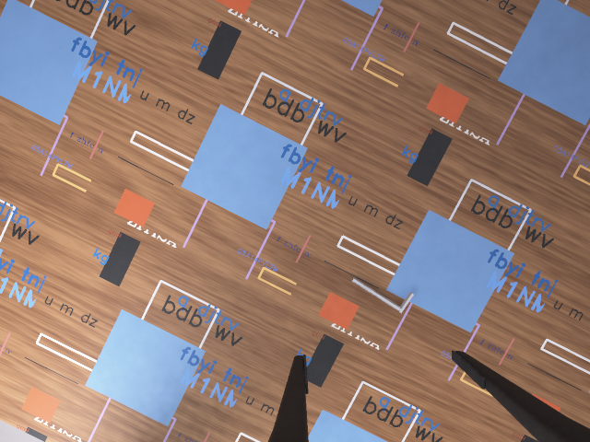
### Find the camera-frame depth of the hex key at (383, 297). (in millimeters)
The camera is 237 mm from the hex key at (383, 297).

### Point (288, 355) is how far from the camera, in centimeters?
24.4 cm from the camera.

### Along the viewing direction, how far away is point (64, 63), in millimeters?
Estimated at 235 mm.

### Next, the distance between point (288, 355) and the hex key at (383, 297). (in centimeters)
About 9.8 cm, straight-line.

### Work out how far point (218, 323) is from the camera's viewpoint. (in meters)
Its depth is about 0.244 m.

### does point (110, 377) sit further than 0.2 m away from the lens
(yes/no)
yes

